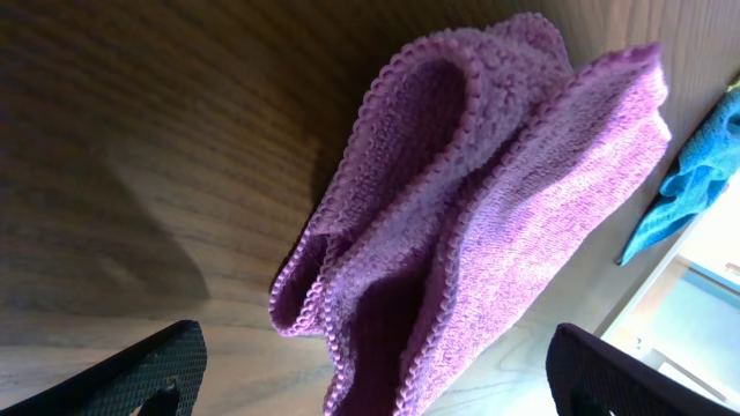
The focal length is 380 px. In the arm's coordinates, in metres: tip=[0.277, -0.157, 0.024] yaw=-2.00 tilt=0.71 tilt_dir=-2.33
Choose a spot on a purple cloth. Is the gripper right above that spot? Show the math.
Purple cloth: pixel (504, 146)
Where the gripper would land: (360, 331)
Error right in the picture ≈ 0.032 m
Error up in the picture ≈ 0.047 m
Picture right, in the arm's axes = (cos(yaw), sin(yaw)) = (cos(-2.00), sin(-2.00)) = (-0.416, -0.909)
Picture up, in the arm's axes = (-sin(yaw), cos(yaw)) = (0.909, -0.416)
Move = error right × picture right + error up × picture up = 0.032 × (-0.416, -0.909) + 0.047 × (0.909, -0.416) = (0.029, -0.049) m
New position = tip + move = (0.277, -0.157) + (0.029, -0.049) = (0.306, -0.206) m
Distance to move = √(0.029² + (-0.049)²) = 0.057 m
Lined up (within 0.02 m)? 0.057 ≥ 0.02, so no
